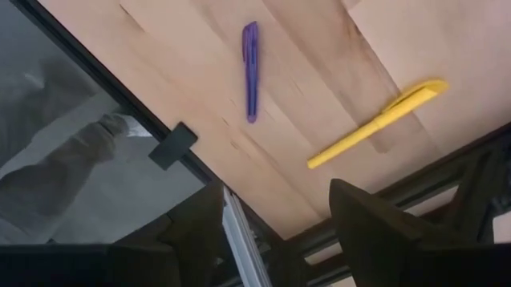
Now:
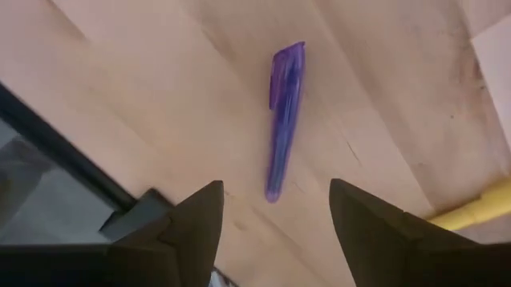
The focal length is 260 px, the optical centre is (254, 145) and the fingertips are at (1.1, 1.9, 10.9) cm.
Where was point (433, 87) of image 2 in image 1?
[335, 41]
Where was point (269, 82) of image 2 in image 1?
[242, 45]
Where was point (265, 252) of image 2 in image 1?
[253, 166]
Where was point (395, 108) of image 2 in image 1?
[317, 56]
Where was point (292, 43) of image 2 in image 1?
[250, 22]
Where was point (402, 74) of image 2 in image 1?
[316, 35]
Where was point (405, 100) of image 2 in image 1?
[321, 51]
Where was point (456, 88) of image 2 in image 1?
[348, 41]
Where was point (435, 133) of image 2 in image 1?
[344, 70]
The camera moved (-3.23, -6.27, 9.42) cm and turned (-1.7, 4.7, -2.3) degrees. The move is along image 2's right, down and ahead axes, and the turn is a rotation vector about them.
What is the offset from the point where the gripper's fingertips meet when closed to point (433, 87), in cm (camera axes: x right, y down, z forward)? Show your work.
In image 1: (335, 41)
Lens distortion: small
Corrected for the turn = (335, 41) rotated by (1.7, -4.7, 2.3) degrees = (317, 37)
Parallax in x = 317 - 433 = -116 px
Pixels from centre = 317 - 254 = 63 px
Depth = (focal length * move right - pixels from centre * move ahead) / parallax = (260 * (-3.23) - 63 * 9.42) / (-116) = (-839.8 - 593.46) / (-116) = -1433.26 / (-116) = 12.4 cm
Right of the camera = (x - centre x) * depth / focal length = (433 - 254) * 12.4 / 260 = 8.5 cm
Down from the camera = (y - centre y) * depth / focal length = (87 - 145) * 12.4 / 260 = -2.8 cm
From the fingertips = (right, down, depth) - fingertips = (8.5, -2.8, 12.4) - (1.1, 1.9, 10.9) = (7.4, -4.7, 1.5) cm
Would the fingertips close on that exact spot? no
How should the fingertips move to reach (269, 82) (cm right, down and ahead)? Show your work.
In image 1: (242, 45)
Lens distortion: small
Corrected for the turn = (242, 45) rotated by (1.7, -4.7, 2.3) degrees = (224, 34)
Parallax in y = 34 - 82 = -48 px
Pixels from centre = 34 - 145 = -111 px
Depth = (focal length * move down - pixels from centre * move ahead) / parallax = (260 * (-6.27) - (-111) * 9.42) / (-48) = (-1630.2 - (-1045.62)) / (-48) = -584.58 / (-48) = 12.2 cm
Right of the camera = (x - centre x) * depth / focal length = (269 - 254) * 12.2 / 260 = 0.7 cm
Down from the camera = (y - centre y) * depth / focal length = (82 - 145) * 12.2 / 260 = -3.0 cm
From the fingertips = (right, down, depth) - fingertips = (0.7, -3.0, 12.2) - (1.1, 1.9, 10.9) = (-0.4, -4.9, 1.3) cm
Would the fingertips close on that exact spot? no
